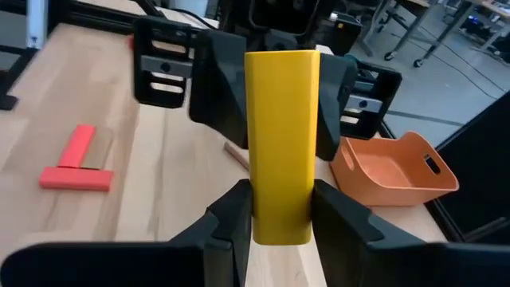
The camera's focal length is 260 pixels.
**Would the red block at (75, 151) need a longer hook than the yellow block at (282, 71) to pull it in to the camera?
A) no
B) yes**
B

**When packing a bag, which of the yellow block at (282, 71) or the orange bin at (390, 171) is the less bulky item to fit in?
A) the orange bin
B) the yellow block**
B

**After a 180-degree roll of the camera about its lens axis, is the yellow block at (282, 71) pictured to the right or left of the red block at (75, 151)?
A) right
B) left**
B

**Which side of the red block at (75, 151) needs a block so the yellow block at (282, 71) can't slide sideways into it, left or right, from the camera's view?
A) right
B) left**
A

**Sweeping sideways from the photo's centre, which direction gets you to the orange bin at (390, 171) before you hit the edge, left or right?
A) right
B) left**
A

